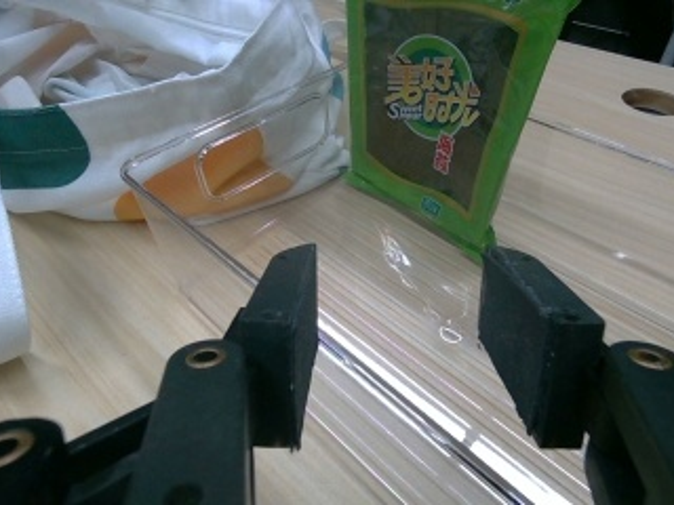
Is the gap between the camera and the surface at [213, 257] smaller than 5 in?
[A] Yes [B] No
B
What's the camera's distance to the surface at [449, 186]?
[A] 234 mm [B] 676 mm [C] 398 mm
A
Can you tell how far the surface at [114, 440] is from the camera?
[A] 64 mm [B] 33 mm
A
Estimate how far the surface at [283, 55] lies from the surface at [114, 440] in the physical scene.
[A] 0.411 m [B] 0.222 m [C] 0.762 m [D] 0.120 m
B
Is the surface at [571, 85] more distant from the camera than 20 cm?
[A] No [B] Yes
B
